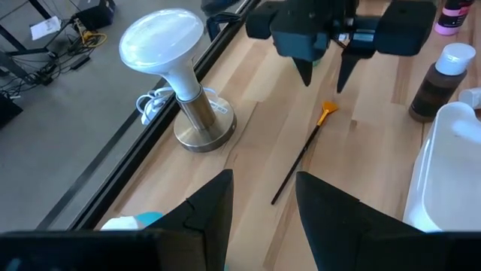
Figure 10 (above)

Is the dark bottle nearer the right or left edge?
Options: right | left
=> right
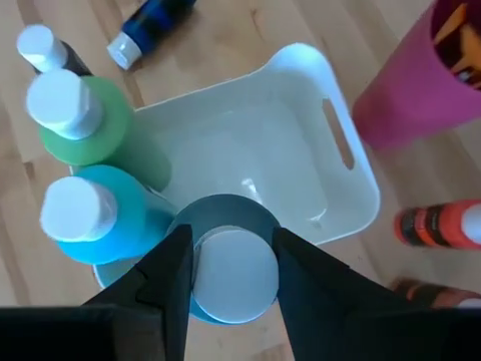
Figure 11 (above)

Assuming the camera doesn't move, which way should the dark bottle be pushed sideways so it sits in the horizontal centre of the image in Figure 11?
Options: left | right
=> right
